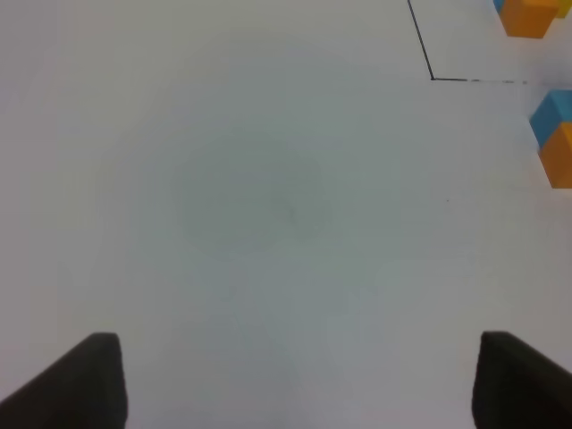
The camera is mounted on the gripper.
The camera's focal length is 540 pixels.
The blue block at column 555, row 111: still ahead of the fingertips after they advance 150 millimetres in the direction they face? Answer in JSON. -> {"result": true}
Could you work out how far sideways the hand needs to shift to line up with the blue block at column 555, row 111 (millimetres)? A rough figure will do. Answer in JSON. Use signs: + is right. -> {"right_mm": 227}
